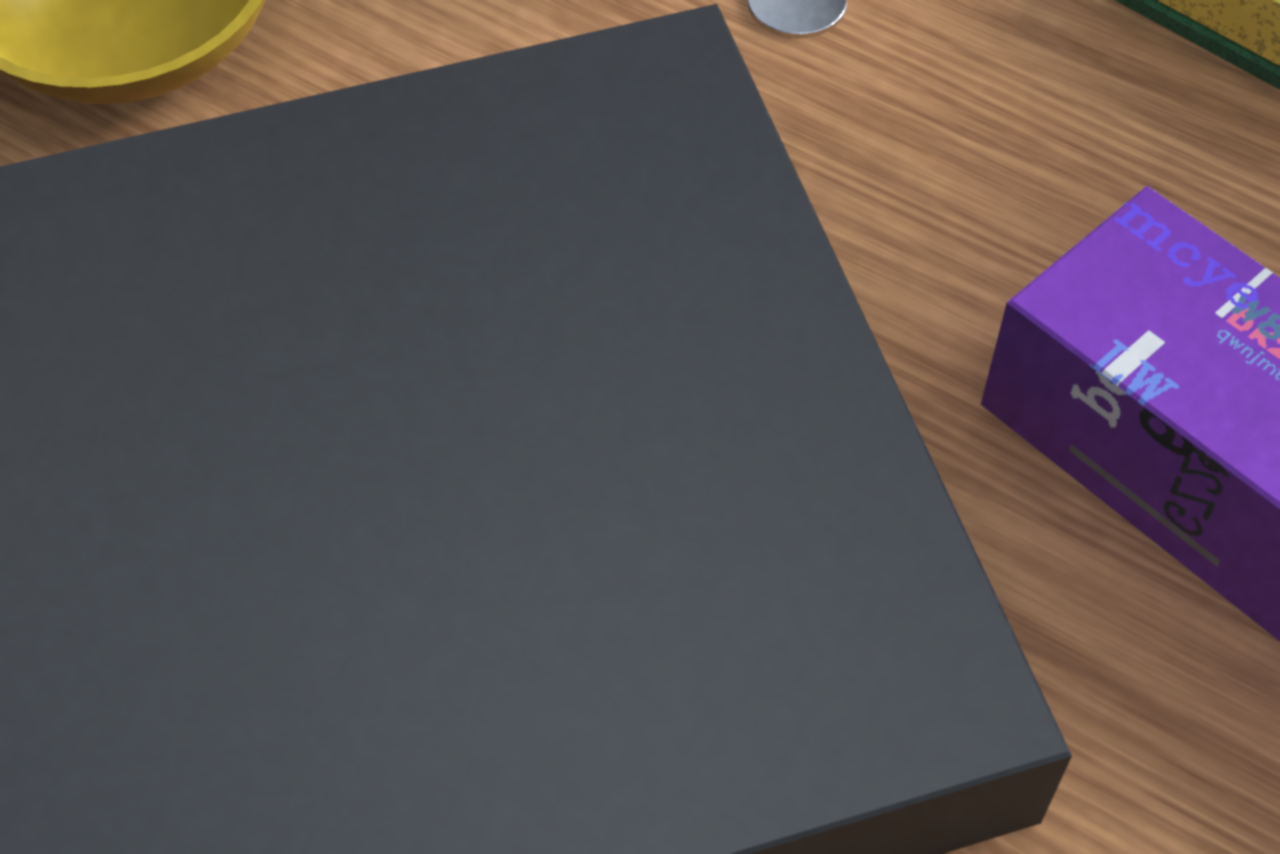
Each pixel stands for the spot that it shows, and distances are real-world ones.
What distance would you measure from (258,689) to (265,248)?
10.3 cm

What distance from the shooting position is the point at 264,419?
36.6 cm

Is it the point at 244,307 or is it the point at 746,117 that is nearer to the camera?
the point at 244,307

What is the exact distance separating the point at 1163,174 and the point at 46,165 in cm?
26.0

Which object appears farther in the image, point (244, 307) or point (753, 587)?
point (244, 307)

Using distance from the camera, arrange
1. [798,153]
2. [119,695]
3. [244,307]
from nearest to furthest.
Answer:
[119,695] < [244,307] < [798,153]

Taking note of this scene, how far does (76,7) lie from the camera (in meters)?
0.473

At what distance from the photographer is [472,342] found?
0.376 m

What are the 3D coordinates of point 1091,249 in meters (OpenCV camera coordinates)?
(0.094, -0.037, 0.381)

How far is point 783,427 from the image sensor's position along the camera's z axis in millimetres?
363

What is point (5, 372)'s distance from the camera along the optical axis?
37.3 cm

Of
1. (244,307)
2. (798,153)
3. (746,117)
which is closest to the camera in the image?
(244,307)

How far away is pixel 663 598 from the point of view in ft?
1.123

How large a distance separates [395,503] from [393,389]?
0.027 m

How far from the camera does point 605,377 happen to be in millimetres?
370

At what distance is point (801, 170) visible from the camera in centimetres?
44.5

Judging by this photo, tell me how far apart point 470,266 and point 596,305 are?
0.094ft

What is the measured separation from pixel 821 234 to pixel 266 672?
0.484 feet

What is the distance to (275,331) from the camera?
0.378m

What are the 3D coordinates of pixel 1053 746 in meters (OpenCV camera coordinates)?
(0.073, 0.057, 0.325)

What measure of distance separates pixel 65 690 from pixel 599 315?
5.03 inches

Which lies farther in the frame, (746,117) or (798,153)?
(798,153)

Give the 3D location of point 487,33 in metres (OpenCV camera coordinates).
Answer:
(-0.039, -0.101, 0.472)
